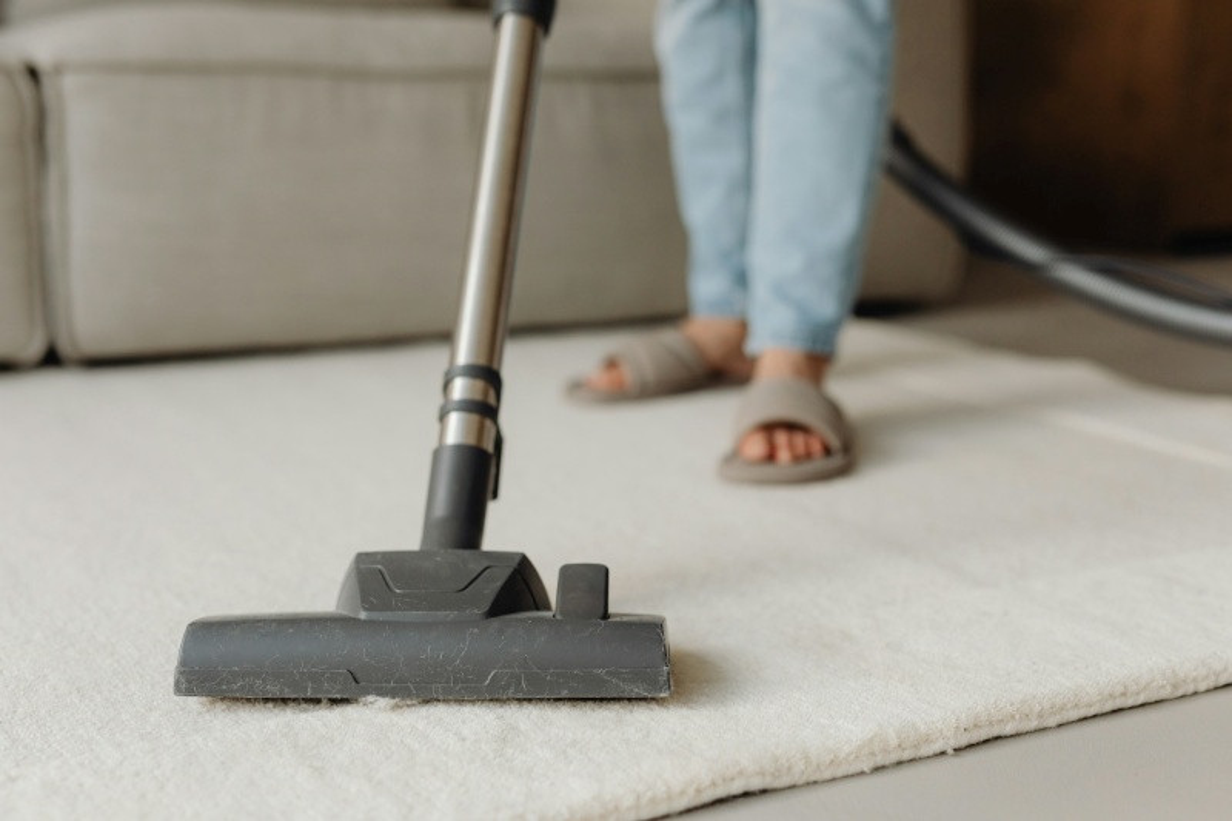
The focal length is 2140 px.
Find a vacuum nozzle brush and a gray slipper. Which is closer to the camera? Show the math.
Vacuum nozzle brush: pixel (435, 638), depth: about 133.3 cm
Gray slipper: pixel (655, 370), depth: about 208.0 cm
Depths: 133.3 < 208.0
Closer to the camera: vacuum nozzle brush
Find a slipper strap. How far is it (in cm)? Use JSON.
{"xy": [793, 412], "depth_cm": 180.2}
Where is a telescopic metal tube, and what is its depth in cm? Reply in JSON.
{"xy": [493, 227], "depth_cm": 149.8}
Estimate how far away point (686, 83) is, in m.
2.057
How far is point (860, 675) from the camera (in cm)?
138.9
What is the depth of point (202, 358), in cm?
234.9
